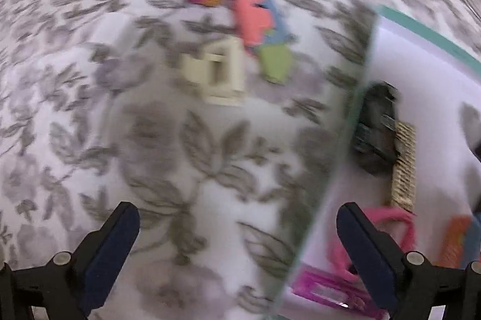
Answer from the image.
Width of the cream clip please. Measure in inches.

2.1 inches

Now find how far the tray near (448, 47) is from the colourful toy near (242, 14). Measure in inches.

9.0 inches

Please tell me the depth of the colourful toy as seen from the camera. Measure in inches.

8.9 inches

